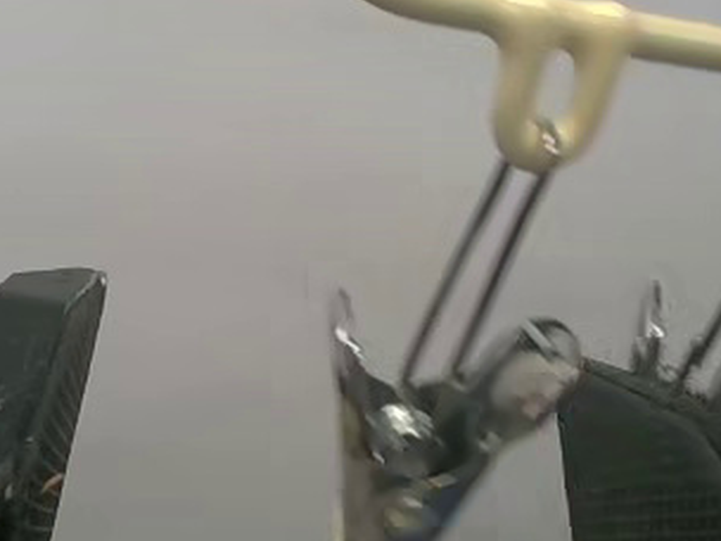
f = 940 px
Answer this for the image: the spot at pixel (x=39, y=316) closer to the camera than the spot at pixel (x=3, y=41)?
yes
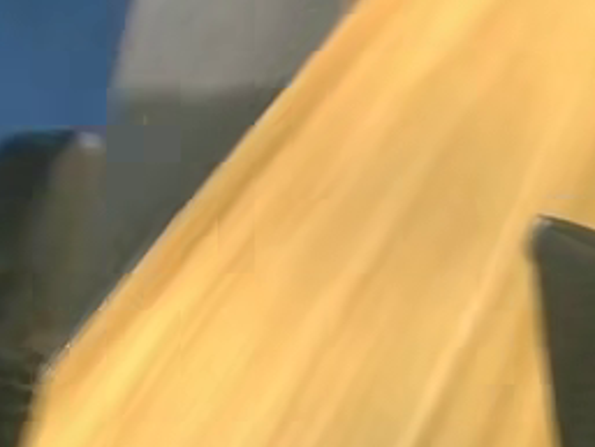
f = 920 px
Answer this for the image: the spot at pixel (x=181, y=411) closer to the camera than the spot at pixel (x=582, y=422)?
no
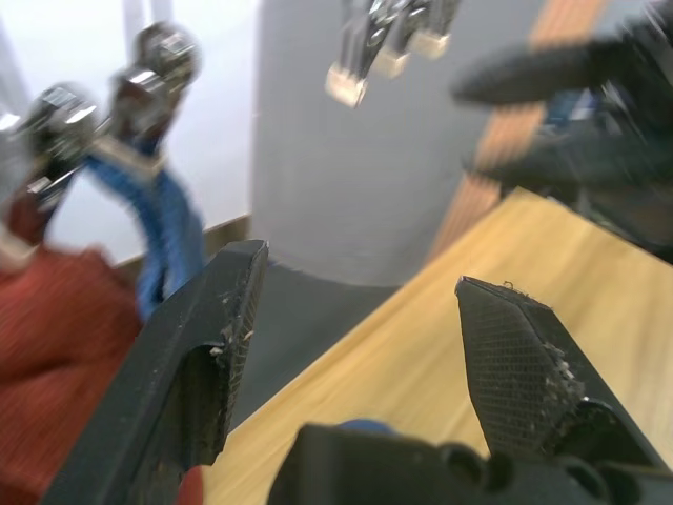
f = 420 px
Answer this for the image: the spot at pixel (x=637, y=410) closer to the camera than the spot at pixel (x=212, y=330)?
no
